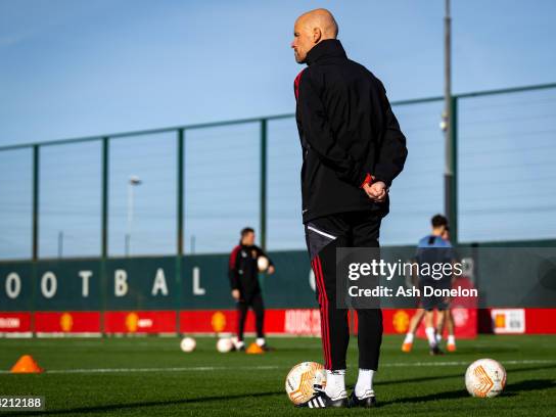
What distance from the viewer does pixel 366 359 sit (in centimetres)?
614

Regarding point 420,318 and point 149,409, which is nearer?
point 149,409

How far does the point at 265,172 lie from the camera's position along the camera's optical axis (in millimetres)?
26735

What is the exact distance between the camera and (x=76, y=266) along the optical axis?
28.5 metres

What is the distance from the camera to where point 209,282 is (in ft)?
86.9

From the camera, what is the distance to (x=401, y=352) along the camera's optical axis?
1561cm

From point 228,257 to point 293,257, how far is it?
1.77 metres

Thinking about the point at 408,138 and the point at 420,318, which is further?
the point at 408,138

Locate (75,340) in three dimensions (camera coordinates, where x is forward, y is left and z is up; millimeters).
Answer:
(23821, 4508, -2941)

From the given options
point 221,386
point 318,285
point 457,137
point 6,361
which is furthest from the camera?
point 457,137

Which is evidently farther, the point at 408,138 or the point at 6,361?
the point at 408,138

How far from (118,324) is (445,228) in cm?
1395

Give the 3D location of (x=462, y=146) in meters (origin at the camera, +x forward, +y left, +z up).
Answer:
(24.01, -4.13, 1.39)

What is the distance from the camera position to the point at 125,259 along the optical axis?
27.9m

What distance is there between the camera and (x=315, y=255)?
6.10 metres

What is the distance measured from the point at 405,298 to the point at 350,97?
1252 cm

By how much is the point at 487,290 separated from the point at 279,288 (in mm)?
5229

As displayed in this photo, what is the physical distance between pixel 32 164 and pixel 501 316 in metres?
14.6

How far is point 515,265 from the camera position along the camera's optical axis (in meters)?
22.6

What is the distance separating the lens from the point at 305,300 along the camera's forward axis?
981 inches

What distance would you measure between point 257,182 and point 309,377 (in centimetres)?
2057

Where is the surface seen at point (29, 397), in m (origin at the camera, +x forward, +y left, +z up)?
(7.43, 1.73, -1.31)

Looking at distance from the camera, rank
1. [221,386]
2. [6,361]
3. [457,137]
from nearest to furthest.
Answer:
[221,386]
[6,361]
[457,137]
